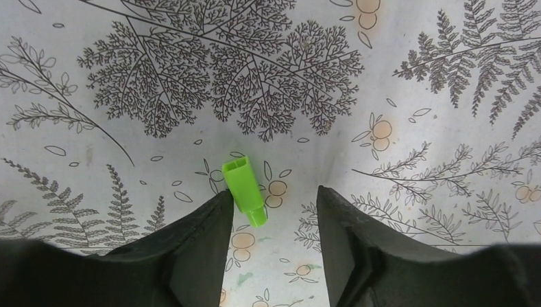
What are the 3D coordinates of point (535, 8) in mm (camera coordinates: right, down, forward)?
(124, -68, 134)

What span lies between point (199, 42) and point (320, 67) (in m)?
0.054

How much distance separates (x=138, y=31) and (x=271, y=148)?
76 mm

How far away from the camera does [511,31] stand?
0.448 feet

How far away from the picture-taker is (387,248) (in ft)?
0.228

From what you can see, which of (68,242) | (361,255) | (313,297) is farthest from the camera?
(313,297)

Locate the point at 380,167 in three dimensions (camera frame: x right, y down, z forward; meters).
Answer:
(0.059, 0.007, 0.155)

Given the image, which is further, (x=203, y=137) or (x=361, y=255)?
(x=203, y=137)

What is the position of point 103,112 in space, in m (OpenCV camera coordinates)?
(-0.073, -0.018, 0.131)

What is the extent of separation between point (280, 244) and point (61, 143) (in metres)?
0.119

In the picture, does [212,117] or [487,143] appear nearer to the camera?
[212,117]

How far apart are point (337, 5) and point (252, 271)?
0.474 ft

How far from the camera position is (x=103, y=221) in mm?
149

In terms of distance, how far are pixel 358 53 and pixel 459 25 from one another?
0.162 feet

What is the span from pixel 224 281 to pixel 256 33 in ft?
0.444

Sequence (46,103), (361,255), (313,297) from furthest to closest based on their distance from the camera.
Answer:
(313,297) > (46,103) > (361,255)

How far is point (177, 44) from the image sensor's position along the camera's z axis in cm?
12.4

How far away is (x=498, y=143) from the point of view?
15.8 cm

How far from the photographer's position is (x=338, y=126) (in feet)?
0.474

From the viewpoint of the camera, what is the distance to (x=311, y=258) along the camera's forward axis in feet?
0.565

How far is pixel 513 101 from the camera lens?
0.150 metres

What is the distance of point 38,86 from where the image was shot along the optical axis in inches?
4.90

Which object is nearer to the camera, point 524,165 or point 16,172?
point 16,172
